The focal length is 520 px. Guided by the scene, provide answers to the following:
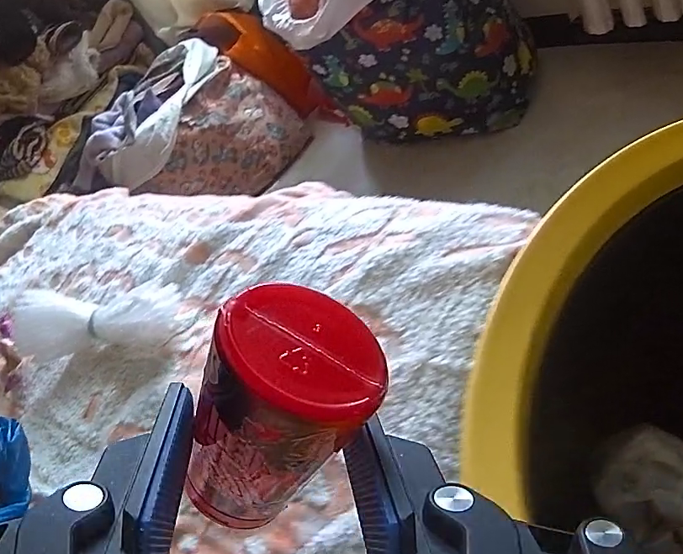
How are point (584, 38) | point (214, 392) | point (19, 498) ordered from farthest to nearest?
point (584, 38), point (19, 498), point (214, 392)

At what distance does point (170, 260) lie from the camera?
0.348 m

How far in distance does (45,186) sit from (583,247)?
162.9cm

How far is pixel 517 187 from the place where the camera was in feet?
3.239

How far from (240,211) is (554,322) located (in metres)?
0.239

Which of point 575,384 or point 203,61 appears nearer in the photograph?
point 575,384

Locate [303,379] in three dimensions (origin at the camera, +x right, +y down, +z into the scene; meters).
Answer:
(-0.006, 0.018, 0.087)

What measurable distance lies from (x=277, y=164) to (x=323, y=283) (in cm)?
122.2

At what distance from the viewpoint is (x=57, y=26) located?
4.557 ft

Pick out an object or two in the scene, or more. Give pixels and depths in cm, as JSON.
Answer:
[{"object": "can", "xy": [284, 403], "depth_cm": 8.4}, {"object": "bin", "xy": [523, 309], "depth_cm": 18.3}]

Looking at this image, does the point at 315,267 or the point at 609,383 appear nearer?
the point at 609,383

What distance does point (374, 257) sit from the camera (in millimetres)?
262

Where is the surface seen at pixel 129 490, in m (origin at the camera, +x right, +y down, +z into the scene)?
(-0.036, 0.038, 0.079)

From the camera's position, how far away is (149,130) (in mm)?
1206

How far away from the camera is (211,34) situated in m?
1.433

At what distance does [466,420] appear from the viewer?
158 millimetres

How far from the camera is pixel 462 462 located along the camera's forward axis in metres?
0.149

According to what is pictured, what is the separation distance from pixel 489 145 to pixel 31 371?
102.3 centimetres
